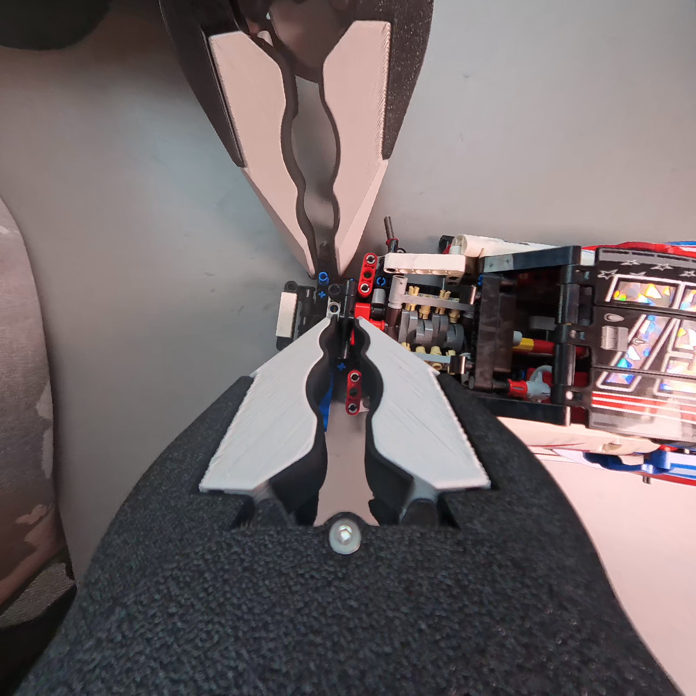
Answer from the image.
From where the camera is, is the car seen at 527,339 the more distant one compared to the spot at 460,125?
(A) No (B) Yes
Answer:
A
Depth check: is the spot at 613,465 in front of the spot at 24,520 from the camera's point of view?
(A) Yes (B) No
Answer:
A
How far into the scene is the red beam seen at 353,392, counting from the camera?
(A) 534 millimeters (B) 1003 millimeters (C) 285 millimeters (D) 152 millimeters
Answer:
D
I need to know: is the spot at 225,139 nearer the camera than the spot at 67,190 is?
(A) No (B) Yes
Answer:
B
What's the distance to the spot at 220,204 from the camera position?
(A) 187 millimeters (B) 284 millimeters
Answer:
A
